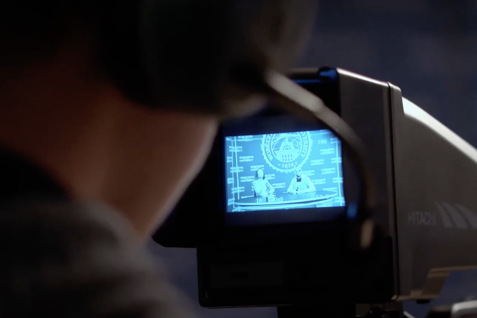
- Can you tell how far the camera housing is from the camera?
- 3.9 ft
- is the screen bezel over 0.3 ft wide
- Yes
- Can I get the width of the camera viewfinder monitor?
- 0.4 ft
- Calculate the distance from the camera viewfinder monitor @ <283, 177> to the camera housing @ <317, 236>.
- 0.3 ft
